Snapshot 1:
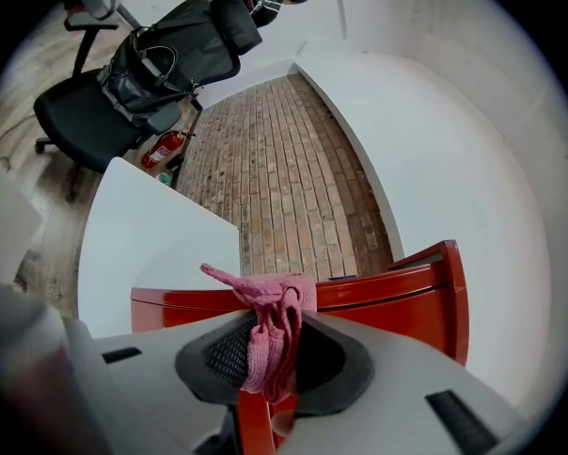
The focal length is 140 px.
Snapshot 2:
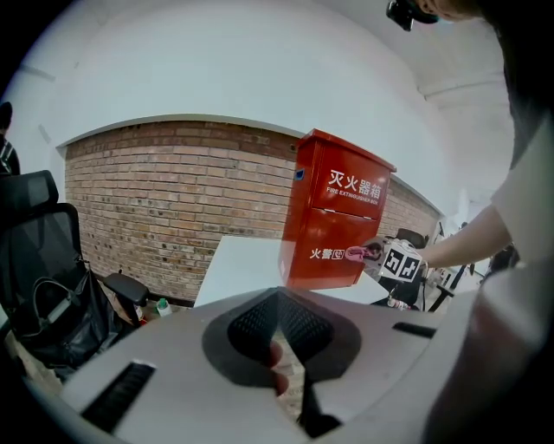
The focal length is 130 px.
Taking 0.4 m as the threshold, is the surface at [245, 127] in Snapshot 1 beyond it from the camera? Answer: Yes.
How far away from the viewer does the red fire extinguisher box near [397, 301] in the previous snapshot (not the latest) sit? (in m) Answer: 0.10 m.
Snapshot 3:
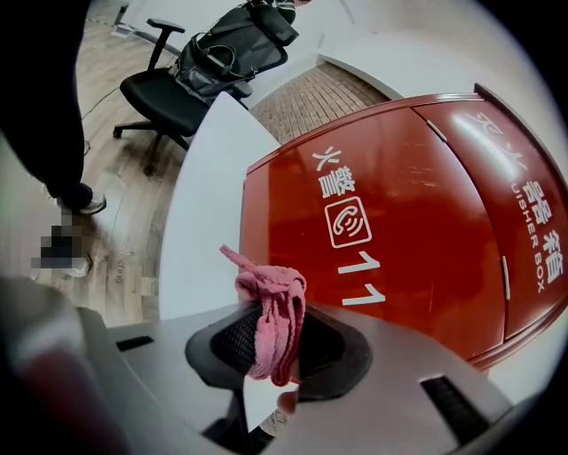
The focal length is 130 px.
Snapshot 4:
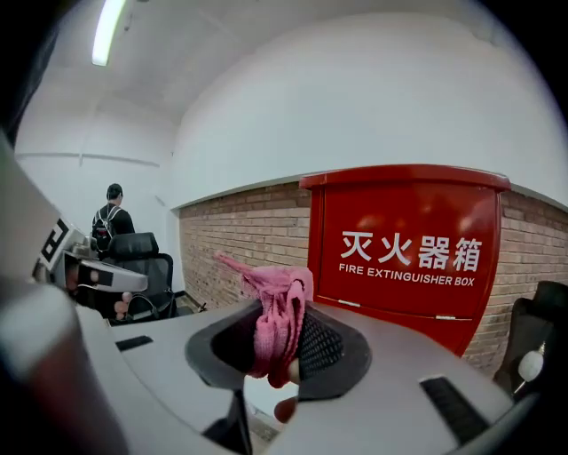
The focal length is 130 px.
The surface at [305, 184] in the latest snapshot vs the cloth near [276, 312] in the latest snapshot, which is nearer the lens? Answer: The cloth near [276, 312] in the latest snapshot.
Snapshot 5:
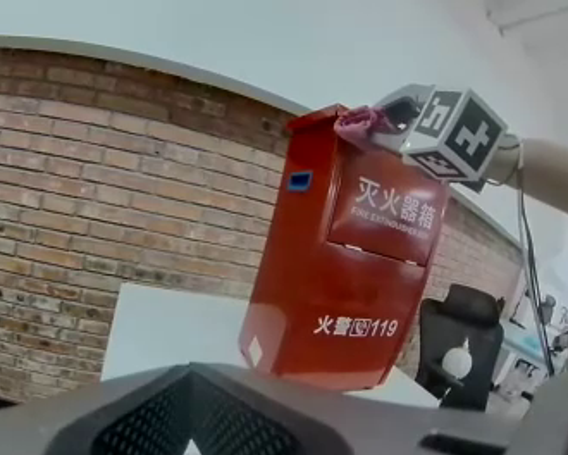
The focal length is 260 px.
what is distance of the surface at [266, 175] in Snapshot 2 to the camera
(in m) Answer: 0.80 m.
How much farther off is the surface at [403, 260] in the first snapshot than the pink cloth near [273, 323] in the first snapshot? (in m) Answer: 0.12 m.
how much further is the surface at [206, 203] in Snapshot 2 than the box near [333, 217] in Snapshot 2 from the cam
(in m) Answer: 0.38 m.
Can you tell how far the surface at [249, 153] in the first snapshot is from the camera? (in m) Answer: 0.93 m.
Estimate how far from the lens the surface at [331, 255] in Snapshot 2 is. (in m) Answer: 0.43 m.
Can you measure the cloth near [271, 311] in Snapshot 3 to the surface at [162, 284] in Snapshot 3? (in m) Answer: 0.13 m.
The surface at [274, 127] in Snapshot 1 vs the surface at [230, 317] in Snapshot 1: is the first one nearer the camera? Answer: No.
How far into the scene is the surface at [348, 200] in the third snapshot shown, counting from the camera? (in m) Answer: 0.12 m.
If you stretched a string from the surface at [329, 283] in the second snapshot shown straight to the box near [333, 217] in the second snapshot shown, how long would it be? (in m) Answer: 0.27 m.
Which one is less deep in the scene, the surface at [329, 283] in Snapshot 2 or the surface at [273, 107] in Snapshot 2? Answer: The surface at [329, 283] in Snapshot 2.
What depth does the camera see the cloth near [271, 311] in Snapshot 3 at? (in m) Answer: 0.08 m.
